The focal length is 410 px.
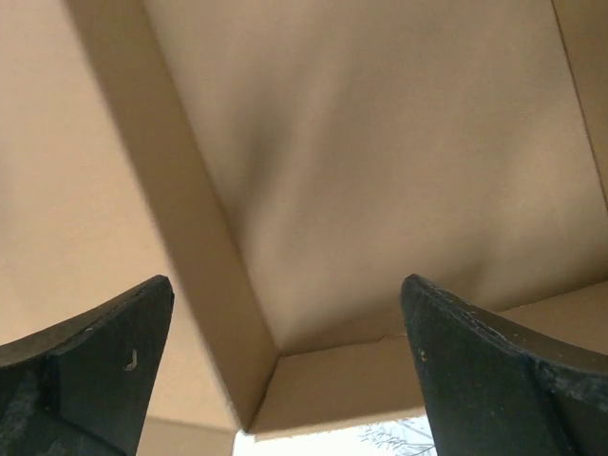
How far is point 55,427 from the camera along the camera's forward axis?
73 millimetres

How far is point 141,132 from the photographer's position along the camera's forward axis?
0.18 m

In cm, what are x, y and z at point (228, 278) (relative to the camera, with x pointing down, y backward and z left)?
(2.7, -21.4, 4.0)

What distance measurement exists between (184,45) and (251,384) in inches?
7.06

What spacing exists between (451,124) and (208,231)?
0.13 metres

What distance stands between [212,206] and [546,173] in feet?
0.55

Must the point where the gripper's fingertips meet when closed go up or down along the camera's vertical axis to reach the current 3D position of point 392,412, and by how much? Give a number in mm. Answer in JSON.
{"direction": "down", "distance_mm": 55}

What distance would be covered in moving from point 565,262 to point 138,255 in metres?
0.20

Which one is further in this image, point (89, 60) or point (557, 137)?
point (557, 137)

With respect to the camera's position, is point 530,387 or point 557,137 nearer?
point 530,387

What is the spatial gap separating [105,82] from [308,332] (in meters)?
0.16

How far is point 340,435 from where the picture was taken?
0.27 metres

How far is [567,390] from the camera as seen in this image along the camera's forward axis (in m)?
0.06

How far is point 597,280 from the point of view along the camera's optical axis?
0.660ft

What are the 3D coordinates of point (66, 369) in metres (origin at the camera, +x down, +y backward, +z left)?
(0.027, -0.077, 0.046)

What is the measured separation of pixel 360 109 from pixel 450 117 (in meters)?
0.04

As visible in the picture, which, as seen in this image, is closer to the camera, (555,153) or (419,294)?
(419,294)

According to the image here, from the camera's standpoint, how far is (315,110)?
0.21m

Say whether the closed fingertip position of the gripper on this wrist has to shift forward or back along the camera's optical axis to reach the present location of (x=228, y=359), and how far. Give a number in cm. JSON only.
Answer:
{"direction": "forward", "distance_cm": 4.0}

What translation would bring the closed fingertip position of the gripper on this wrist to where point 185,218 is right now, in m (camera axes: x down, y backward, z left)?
(-0.024, -0.047, 0.050)

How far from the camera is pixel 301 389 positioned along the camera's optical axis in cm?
19.9

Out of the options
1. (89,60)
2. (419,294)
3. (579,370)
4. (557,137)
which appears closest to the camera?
(579,370)

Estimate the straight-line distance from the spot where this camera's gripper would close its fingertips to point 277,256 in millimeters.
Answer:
85

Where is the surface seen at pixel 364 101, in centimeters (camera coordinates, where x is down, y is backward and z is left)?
(-6.3, -20.6, -3.0)

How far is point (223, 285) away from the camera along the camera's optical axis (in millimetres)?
207

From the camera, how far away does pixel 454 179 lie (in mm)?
206

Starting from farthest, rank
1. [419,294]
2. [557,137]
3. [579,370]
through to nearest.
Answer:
[557,137] → [419,294] → [579,370]
